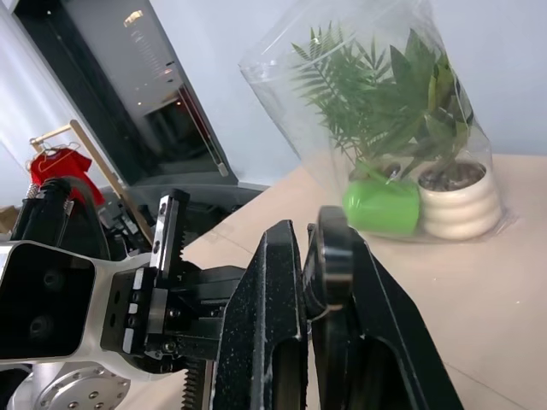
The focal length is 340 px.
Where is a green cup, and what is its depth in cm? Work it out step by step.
Position in the image: (379, 207)
Endpoints: (342, 203), (419, 208)
Apparent size = √((419 - 342)² + (208 - 203)²) = 77 px
Real size ≈ 9.0 cm
Distance = focal length × real size / apparent size = 340 × 9.0 / 77 = 39.7 cm
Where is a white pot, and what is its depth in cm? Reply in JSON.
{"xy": [464, 213], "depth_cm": 37.9}
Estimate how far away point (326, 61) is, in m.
0.356
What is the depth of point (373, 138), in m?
0.380
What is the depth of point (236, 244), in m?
0.643
